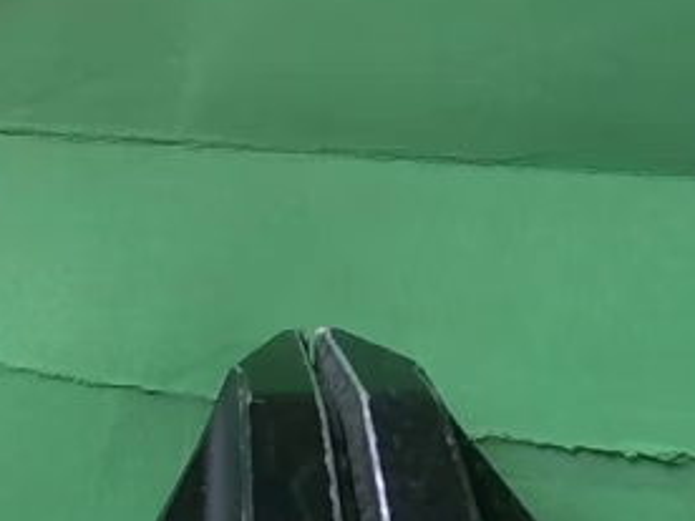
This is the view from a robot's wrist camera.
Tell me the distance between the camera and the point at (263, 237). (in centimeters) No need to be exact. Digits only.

11

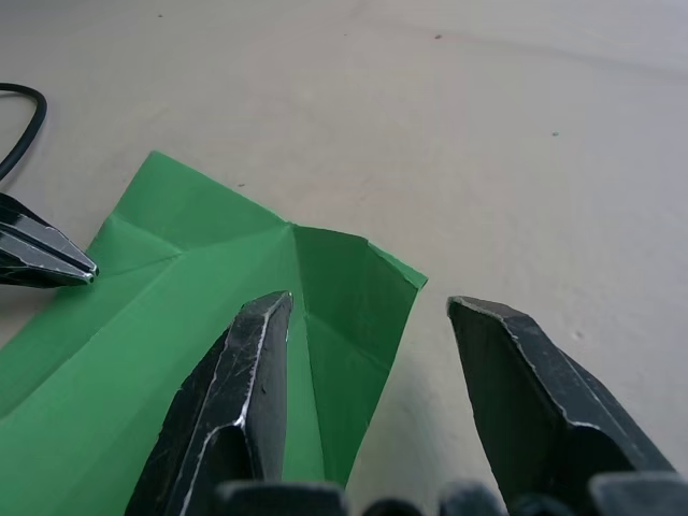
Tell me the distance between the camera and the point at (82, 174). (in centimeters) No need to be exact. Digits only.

21

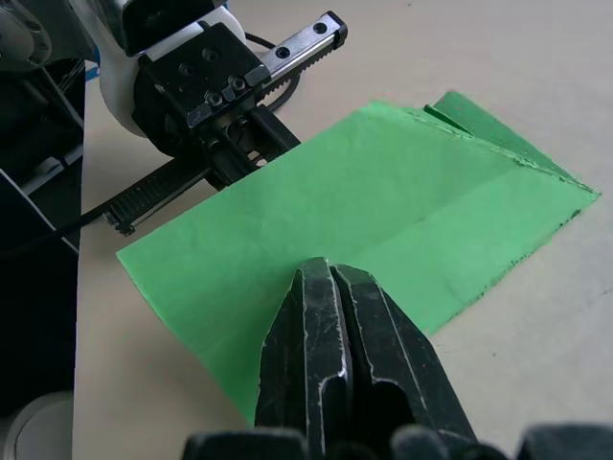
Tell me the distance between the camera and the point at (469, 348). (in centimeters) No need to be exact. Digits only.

11

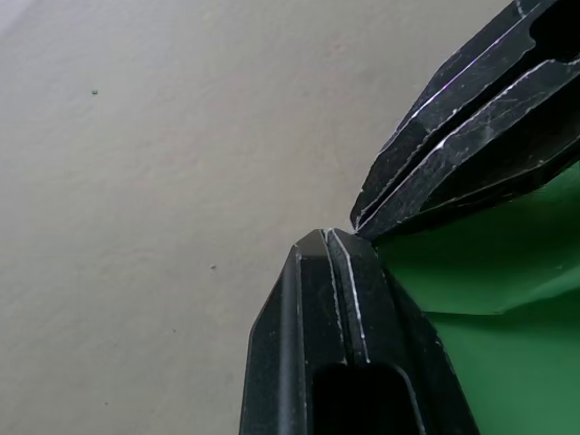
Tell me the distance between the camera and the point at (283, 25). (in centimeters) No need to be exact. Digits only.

13

